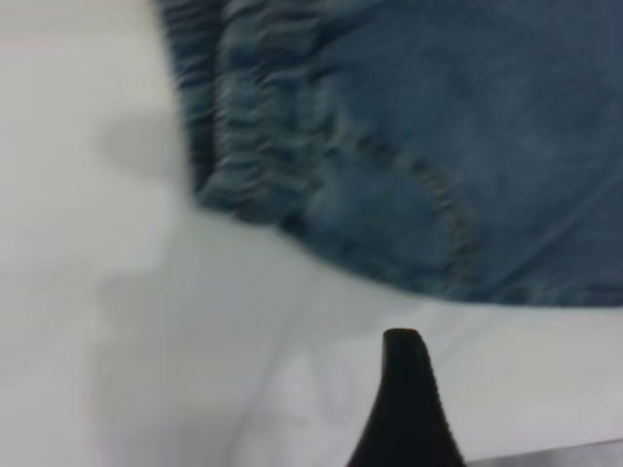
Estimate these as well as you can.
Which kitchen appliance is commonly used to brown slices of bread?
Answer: A toaster
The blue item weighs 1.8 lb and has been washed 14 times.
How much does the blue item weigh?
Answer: 1.8 lb
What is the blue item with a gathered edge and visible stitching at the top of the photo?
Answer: It is a piece of denim clothing.
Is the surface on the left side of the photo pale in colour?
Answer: Yes, the surface there is pale.
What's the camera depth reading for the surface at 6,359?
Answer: The depth of the surface at 6,359 is 28.0 cm.
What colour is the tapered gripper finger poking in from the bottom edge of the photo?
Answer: Black
